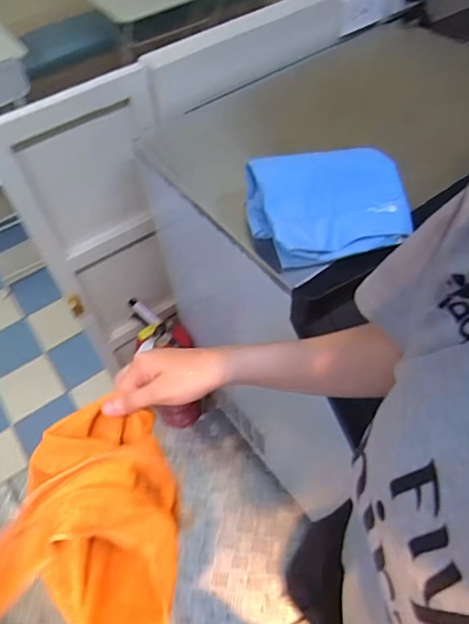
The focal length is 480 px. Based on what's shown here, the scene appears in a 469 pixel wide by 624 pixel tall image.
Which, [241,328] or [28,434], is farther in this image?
[28,434]

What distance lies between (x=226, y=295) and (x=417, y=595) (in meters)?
0.951

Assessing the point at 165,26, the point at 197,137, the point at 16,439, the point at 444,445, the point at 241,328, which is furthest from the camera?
the point at 165,26

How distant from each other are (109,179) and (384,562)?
814mm

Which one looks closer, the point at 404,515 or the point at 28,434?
the point at 404,515

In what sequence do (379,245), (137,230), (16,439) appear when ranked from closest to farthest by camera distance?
(379,245) < (137,230) < (16,439)

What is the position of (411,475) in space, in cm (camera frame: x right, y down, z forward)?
(9.1, 8.4, 24.6)

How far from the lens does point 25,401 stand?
1633mm

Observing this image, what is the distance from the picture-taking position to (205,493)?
1328 millimetres

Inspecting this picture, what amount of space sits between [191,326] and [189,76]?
57.2 centimetres

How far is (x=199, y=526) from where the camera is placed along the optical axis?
1282mm

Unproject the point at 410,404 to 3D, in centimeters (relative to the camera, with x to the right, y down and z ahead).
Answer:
(9.6, 5.1, 26.1)

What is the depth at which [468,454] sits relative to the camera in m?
0.217

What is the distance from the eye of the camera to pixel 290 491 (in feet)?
4.133

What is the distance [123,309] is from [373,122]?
698mm

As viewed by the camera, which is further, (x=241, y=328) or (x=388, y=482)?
(x=241, y=328)

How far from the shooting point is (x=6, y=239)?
196.5 centimetres

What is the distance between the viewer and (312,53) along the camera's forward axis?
91.7 cm

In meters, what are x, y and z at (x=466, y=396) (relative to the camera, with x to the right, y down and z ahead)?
(0.109, 0.040, 0.225)

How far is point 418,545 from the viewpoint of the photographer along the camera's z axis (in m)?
0.236

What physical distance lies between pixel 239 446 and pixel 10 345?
0.968 m

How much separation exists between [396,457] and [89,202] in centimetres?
81.2

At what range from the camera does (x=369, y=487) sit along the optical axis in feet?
0.933
